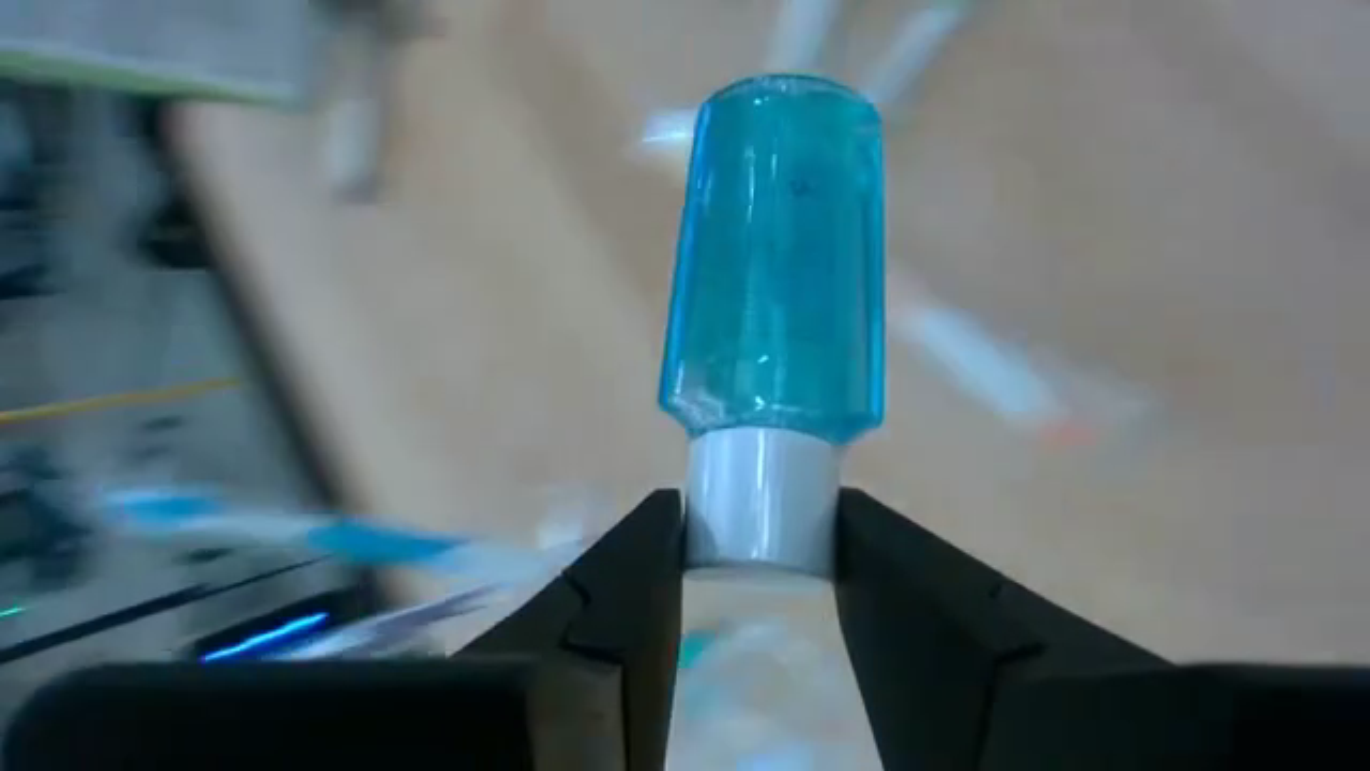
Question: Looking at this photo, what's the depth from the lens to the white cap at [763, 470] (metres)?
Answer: About 0.093 metres.

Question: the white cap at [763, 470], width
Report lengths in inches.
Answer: About 0.8 inches.

